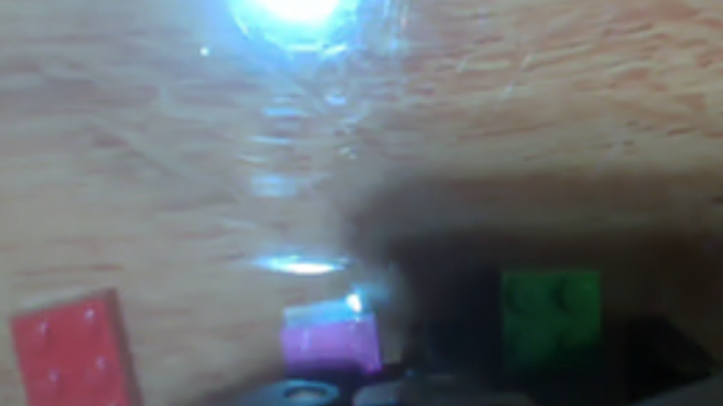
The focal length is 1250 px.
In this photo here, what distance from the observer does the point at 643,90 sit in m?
0.22

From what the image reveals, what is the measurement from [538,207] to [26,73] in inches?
3.60

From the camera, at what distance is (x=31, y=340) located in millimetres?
209

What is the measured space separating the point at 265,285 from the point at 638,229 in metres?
0.07

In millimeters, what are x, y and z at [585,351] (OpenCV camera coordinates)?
(37, 25, 213)

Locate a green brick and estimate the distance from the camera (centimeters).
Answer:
[554,310], 21.4 centimeters

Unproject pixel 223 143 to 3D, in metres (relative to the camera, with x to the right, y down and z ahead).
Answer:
(-0.024, -0.010, 0.217)

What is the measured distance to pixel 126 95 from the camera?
21.6 cm

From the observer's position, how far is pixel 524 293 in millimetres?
212

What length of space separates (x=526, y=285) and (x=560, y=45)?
42 millimetres

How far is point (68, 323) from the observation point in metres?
0.21

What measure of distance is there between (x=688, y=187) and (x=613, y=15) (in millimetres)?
33

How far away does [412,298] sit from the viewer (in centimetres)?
22.0

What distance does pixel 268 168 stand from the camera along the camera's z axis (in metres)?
0.22

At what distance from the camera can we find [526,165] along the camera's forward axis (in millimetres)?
219
